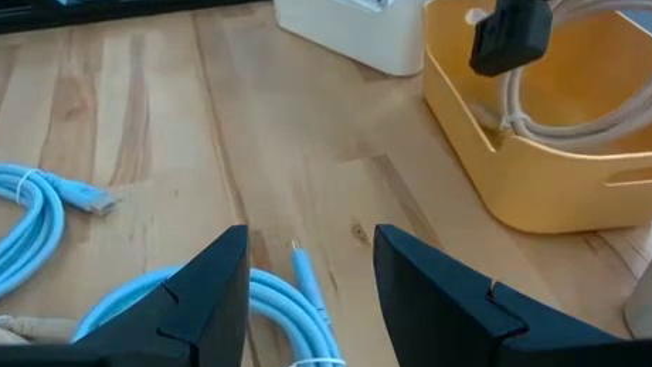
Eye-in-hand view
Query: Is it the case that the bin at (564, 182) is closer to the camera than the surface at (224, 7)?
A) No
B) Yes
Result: B)
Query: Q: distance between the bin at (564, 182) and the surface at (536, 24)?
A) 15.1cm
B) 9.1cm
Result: B)
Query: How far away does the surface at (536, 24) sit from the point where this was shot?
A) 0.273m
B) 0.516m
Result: A)
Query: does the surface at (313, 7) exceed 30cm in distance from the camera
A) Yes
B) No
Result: A)
